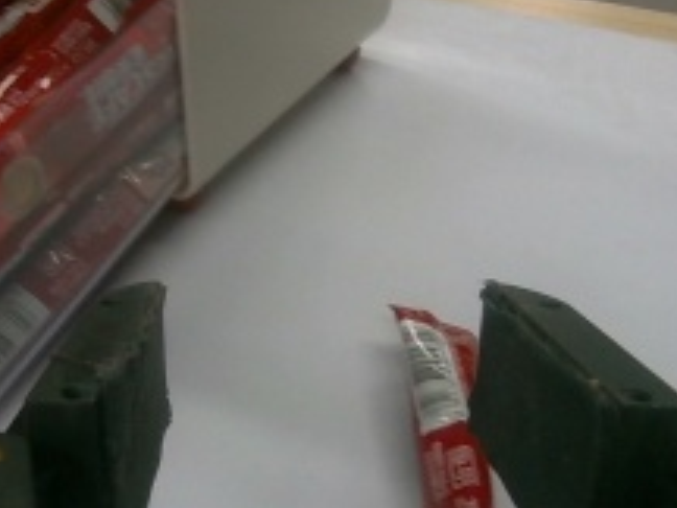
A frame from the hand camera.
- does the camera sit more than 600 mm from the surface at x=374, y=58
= no
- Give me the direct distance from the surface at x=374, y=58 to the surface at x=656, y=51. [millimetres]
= 138
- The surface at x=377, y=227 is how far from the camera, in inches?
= 9.3
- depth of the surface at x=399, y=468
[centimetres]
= 16.8
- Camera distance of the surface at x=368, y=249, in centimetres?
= 22.7
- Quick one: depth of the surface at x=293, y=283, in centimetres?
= 21.3
